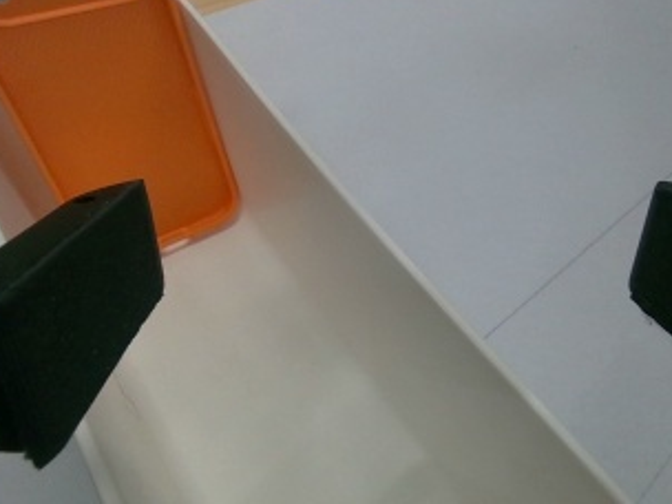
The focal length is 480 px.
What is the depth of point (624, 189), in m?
0.306
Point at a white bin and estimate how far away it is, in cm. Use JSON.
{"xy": [308, 387], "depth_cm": 20.9}
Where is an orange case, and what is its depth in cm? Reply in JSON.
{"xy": [80, 45], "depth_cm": 19.0}
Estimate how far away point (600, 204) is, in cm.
29.5
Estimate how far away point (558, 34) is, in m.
0.396
